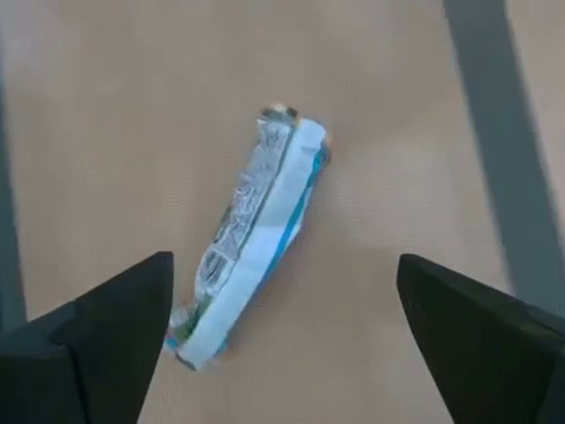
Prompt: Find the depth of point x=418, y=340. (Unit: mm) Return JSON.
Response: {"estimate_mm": 100}

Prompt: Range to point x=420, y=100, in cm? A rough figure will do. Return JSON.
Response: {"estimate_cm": 19}

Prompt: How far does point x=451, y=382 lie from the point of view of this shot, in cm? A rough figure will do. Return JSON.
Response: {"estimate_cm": 9}

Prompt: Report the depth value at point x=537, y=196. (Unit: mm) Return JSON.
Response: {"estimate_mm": 184}

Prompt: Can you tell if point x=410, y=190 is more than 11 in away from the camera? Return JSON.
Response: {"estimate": false}

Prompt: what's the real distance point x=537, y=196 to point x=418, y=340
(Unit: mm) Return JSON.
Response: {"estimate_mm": 125}

